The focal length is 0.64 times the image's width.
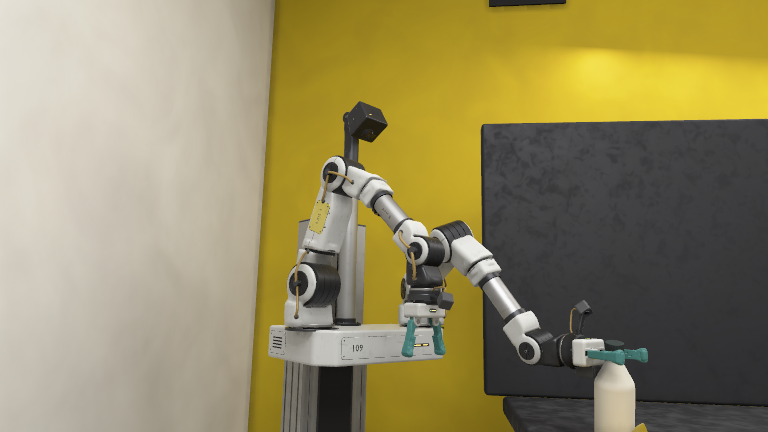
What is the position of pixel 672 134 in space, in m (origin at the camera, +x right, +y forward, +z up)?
(0.855, 1.484, 0.242)

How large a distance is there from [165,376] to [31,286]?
605mm

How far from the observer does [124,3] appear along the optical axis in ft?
4.304

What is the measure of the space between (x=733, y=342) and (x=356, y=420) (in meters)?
1.064

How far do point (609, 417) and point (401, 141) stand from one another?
160.7cm

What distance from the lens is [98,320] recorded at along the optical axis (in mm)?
1215

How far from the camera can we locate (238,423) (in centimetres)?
205.9

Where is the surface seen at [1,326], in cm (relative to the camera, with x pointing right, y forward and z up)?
(-72.3, 94.6, -20.9)

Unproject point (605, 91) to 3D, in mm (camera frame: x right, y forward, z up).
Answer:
(991, 2239, 557)

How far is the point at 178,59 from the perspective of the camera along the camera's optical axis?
1.582 metres

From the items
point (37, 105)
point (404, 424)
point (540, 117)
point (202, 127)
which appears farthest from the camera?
point (540, 117)

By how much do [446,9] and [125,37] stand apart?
1.544 metres

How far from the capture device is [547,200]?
58.69 inches

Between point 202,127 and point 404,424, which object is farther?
point 404,424

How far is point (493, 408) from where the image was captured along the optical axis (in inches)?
81.19

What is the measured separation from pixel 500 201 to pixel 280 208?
3.795ft

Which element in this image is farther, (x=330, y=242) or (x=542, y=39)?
(x=542, y=39)

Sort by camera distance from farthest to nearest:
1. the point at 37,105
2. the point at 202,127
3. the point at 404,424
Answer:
the point at 404,424 > the point at 202,127 > the point at 37,105

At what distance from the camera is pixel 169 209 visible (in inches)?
60.30

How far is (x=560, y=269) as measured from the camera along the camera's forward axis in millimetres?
1452

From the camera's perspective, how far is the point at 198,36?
5.619ft

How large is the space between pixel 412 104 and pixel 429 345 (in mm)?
1337
